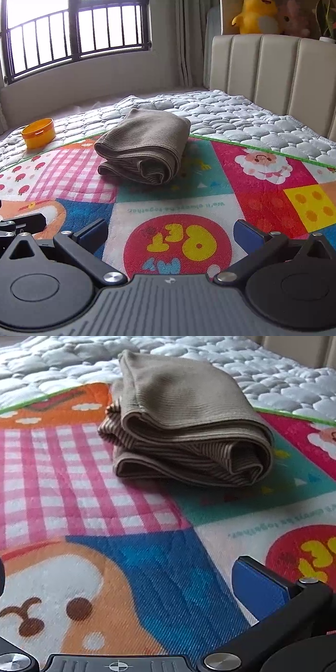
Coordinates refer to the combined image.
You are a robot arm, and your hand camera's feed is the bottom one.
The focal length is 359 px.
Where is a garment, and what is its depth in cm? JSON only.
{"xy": [188, 425], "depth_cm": 31.9}
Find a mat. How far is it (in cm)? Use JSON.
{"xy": [39, 472], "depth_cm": 33.6}
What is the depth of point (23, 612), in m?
0.213
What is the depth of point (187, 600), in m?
0.226
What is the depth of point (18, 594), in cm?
22.4
